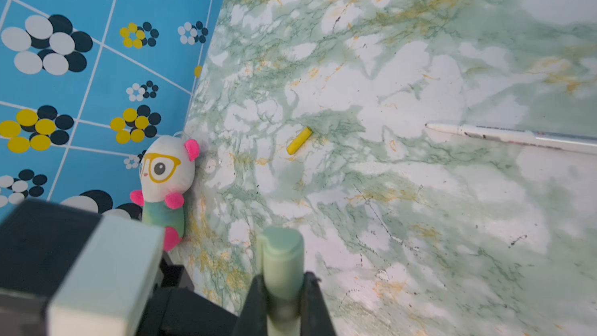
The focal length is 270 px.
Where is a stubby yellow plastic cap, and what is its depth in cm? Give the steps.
Pixel: (299, 140)
Opposite edges: (288, 153), (310, 128)
Span in the image = √((310 − 288)² + (153 − 128)²) = 33 px
Real span ≈ 4.2 cm
Depth = focal length × real span ÷ span in the image = 270 × 4.2 ÷ 33 = 34.4 cm
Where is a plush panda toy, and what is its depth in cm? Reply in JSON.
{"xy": [166, 176], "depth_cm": 45.8}
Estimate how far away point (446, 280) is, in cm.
22.6
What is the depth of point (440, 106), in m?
0.255
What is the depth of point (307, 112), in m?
0.358
